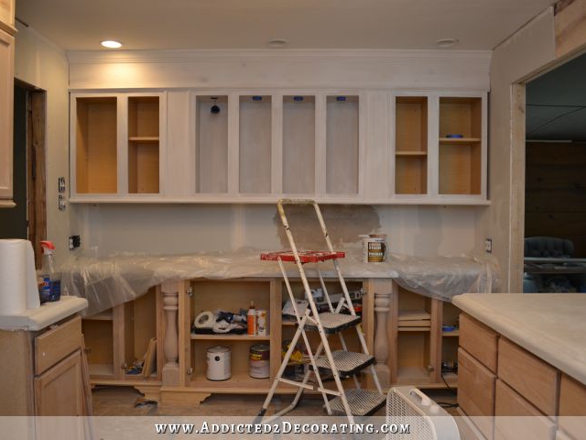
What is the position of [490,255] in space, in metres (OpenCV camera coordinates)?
(1.38, 0.25, 3.45)

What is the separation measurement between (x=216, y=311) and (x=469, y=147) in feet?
7.46

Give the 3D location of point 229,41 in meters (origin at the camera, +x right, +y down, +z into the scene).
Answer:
(-0.43, -1.19, 3.25)

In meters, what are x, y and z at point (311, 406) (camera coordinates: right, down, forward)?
(0.12, 1.18, 3.10)

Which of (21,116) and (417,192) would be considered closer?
(21,116)

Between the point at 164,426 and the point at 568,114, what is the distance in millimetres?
5093

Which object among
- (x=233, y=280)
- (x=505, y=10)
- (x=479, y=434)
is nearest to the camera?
(x=479, y=434)

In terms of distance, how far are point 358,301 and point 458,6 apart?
1.87m

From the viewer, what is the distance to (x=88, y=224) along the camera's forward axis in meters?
3.75

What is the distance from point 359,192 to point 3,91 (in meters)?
2.24

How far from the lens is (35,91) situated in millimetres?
3151

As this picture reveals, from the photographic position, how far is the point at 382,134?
137 inches

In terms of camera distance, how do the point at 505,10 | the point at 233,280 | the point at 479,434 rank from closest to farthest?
the point at 479,434 → the point at 505,10 → the point at 233,280

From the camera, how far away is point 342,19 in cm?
288

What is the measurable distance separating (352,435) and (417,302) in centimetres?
132

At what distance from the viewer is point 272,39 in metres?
3.22

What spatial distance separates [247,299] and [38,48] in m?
2.18

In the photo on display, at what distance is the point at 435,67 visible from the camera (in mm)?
3485

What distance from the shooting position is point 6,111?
2.11 m

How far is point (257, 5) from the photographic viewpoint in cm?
266

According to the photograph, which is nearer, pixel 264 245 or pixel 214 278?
pixel 214 278

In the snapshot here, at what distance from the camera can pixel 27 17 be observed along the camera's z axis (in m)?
2.83
